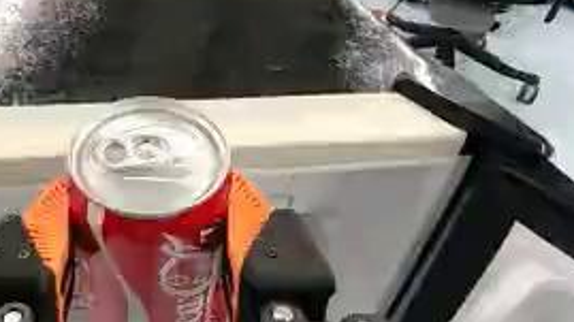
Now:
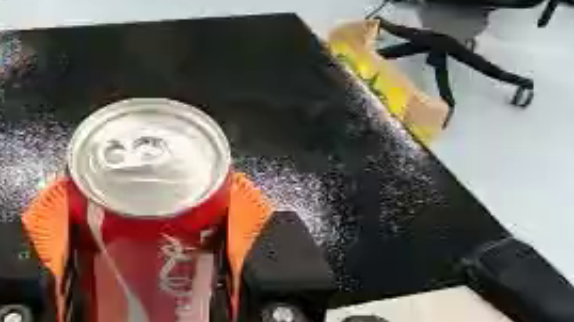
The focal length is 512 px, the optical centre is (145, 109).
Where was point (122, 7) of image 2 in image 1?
out of view
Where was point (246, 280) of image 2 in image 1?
on the gripper
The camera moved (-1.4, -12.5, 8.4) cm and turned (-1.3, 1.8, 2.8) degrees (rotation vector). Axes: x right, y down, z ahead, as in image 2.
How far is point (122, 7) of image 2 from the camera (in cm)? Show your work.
In image 1: out of view, so can't triangulate
Depth ≈ 234.0 cm
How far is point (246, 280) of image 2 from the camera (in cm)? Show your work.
In image 1: it moves with the camera, so can't triangulate
Depth ≈ 13.7 cm
